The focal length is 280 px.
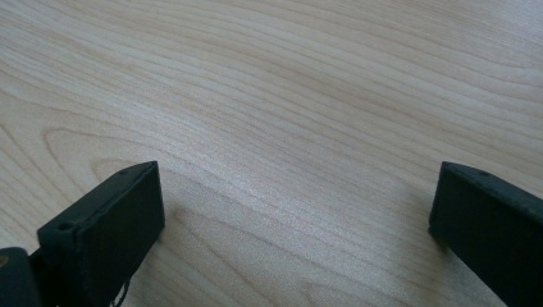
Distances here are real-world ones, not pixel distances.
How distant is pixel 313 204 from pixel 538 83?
11.7 centimetres

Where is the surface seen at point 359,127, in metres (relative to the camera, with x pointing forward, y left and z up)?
(0.114, -0.036, 0.011)

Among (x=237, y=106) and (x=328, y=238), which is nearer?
(x=328, y=238)

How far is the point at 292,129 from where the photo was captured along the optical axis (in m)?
0.113

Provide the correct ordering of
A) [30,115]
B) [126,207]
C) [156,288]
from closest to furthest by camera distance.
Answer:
[126,207] → [156,288] → [30,115]

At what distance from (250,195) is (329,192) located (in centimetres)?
2.9

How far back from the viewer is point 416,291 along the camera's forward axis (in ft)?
0.285

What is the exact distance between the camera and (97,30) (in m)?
0.141

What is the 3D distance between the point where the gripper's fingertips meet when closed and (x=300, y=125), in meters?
0.018

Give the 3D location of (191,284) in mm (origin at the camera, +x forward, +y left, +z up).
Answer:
(88, 25, -42)

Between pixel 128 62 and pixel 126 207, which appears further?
pixel 128 62

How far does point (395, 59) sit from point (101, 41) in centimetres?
14.3

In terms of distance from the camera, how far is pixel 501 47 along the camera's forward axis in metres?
0.133

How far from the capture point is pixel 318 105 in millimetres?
119

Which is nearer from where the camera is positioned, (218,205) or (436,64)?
(218,205)

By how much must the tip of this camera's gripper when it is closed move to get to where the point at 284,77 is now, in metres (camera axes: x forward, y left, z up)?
(0.013, 0.002, 0.041)

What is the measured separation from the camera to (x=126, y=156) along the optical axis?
0.109 metres

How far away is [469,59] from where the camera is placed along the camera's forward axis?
130 millimetres

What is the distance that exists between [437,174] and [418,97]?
36 mm

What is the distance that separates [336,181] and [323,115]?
0.029 metres

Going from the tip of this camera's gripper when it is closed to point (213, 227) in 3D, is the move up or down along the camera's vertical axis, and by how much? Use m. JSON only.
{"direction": "down", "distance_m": 0.019}

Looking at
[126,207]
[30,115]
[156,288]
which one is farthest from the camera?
[30,115]

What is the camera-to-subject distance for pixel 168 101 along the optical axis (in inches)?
4.74

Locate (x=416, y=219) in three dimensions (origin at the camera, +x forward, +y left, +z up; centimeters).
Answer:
(9.7, -5.1, -2.3)

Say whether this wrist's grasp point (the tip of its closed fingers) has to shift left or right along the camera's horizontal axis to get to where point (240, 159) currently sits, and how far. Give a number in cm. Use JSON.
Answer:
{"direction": "left", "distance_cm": 2.1}

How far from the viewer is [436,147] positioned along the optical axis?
0.109m

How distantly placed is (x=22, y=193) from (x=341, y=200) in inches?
4.61
